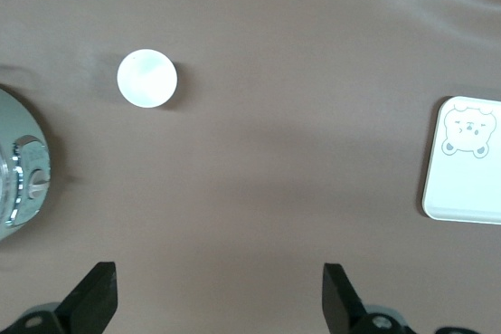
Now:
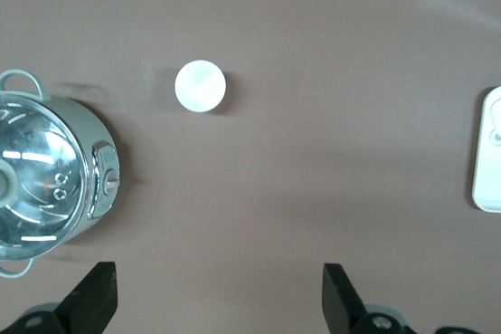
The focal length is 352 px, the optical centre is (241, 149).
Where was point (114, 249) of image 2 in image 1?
[42, 256]
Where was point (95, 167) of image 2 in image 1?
[17, 166]
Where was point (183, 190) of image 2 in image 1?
[125, 191]
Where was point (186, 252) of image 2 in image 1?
[127, 259]
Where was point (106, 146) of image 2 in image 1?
[32, 142]
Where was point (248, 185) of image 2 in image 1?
[198, 187]
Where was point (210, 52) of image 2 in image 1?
[160, 38]
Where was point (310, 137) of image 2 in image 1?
[267, 138]
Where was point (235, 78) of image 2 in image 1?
[187, 70]
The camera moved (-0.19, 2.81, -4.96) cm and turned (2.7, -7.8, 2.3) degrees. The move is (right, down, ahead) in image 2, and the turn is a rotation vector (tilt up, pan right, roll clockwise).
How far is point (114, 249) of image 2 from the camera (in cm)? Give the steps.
In image 1: (42, 256)
Lens distortion: small
Without the rotation = (42, 256) rotated by (-2.7, 7.8, -2.3) degrees = (103, 274)
Shift in y = 274 - 249 = 25 px
Pixels from centre = 274 - 149 = 125 px
Depth = (focal length × move down - pixels from centre × move ahead) / shift = (352 × 2.81 - 125 × (-4.96)) / 25 = (989.12 - (-620)) / 25 = 1609.12 / 25 = 64.4 cm
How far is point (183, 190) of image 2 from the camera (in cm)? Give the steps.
In image 1: (125, 191)
Lens distortion: small
Without the rotation = (125, 191) rotated by (-2.7, 7.8, -2.3) degrees = (178, 210)
Shift in y = 210 - 190 = 20 px
Pixels from centre = 210 - 149 = 61 px
Depth = (focal length × move down - pixels from centre × move ahead) / shift = (352 × 2.81 - 61 × (-4.96)) / 20 = (989.12 - (-302.56)) / 20 = 1291.68 / 20 = 64.6 cm
